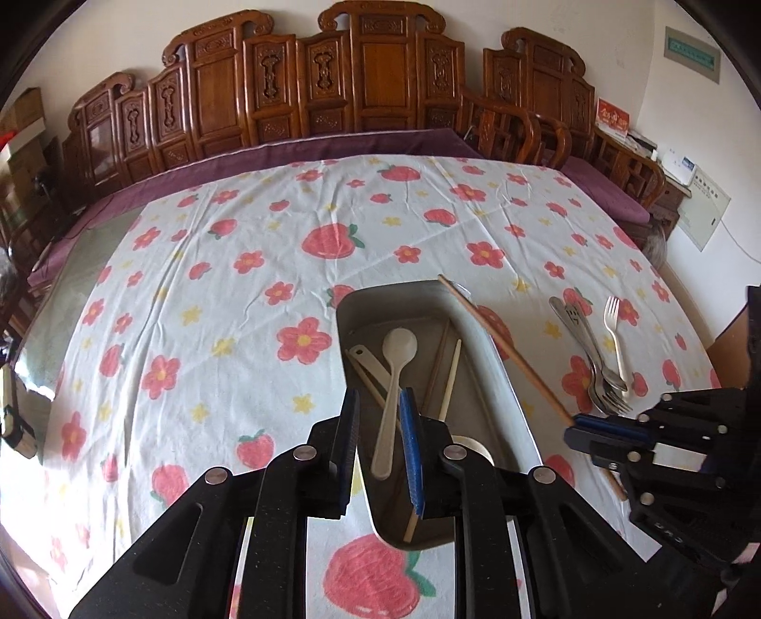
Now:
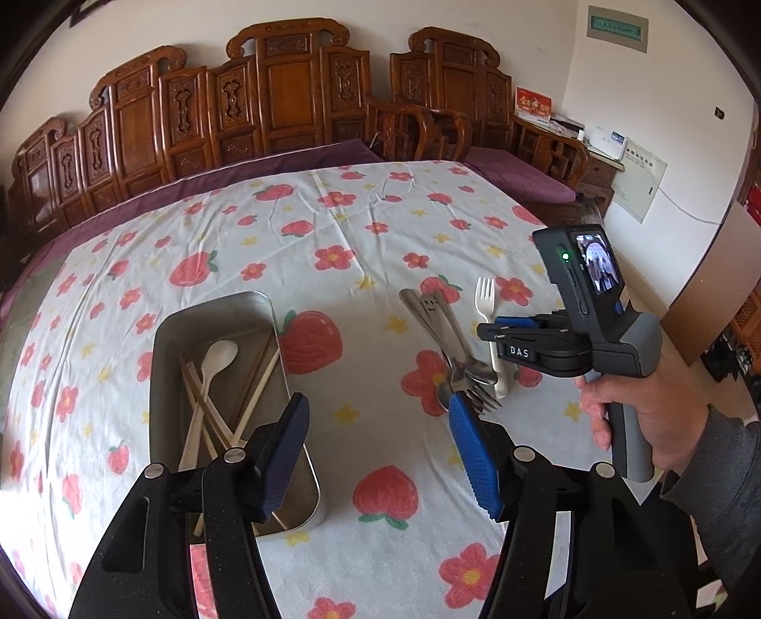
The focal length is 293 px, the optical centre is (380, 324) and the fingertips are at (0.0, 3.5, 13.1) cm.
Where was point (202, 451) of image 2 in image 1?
[398, 448]
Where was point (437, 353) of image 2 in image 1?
[583, 359]
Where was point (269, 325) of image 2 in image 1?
[446, 316]
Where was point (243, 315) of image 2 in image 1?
[421, 302]
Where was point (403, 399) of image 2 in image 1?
[564, 397]
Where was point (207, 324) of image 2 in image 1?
[380, 306]
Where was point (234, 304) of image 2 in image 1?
[419, 291]
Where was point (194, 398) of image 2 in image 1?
[376, 388]
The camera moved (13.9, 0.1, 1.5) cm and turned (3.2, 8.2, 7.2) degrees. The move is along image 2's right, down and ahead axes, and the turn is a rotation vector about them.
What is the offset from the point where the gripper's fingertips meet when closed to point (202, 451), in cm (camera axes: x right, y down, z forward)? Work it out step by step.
Same point in image 1: (398, 448)
Lens distortion: too large to triangulate
Estimated depth ≈ 18.8 cm
Right of the camera ≈ -14.3 cm
Down from the camera ≈ 10.2 cm
Offset = (right, down, depth) - fingertips = (-14.3, 10.2, 18.8) - (0.0, 3.5, 13.1) = (-14.3, 6.7, 5.7) cm
Between the fingers? no
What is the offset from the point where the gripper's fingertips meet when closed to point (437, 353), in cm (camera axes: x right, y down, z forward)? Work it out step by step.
Same point in image 1: (583, 359)
Lens distortion: too large to triangulate
Estimated depth ≈ 29.0 cm
Right of the camera = (x - centre x) × depth / focal length = (437 - 380) × 29.0 / 293 = 5.6 cm
Down from the camera = (y - centre y) × depth / focal length = (353 - 324) × 29.0 / 293 = 2.9 cm
Offset = (right, down, depth) - fingertips = (5.6, 2.9, 29.0) - (0.0, 3.5, 13.1) = (5.6, -0.6, 15.9) cm
Between the fingers? no
